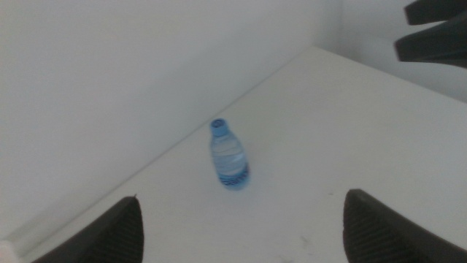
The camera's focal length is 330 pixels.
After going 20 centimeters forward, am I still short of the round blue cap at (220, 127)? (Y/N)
Y
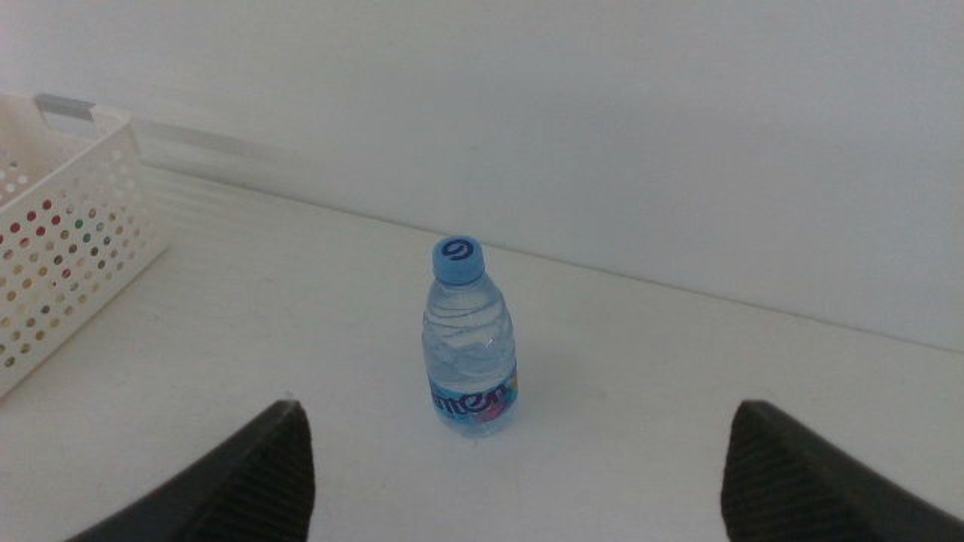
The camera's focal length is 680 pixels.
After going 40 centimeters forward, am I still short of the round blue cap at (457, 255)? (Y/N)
N
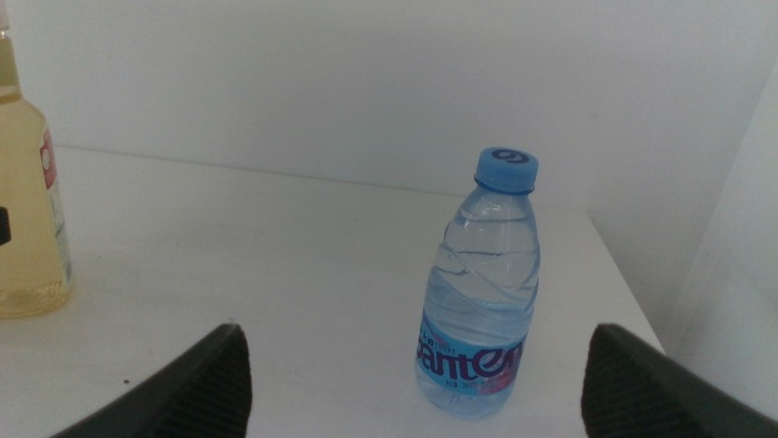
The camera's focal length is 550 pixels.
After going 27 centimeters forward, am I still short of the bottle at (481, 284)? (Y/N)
N
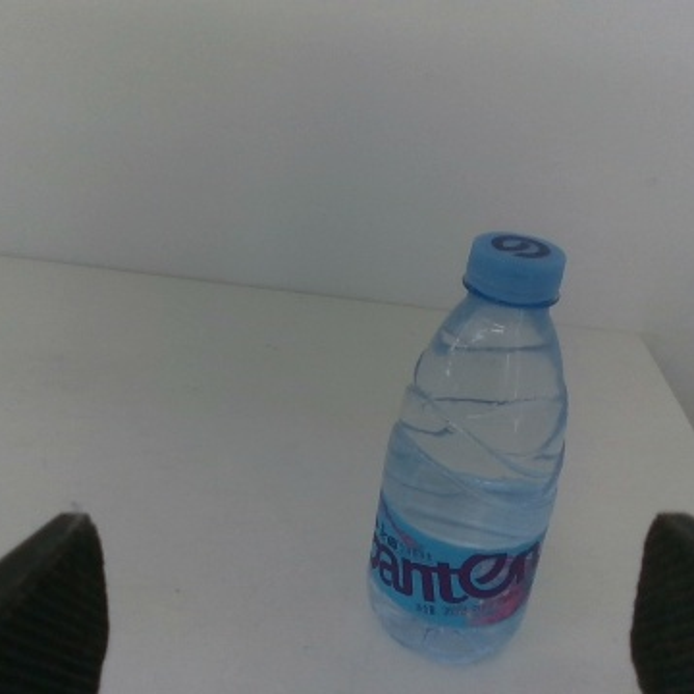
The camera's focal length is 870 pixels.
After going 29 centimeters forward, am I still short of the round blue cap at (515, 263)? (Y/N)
N
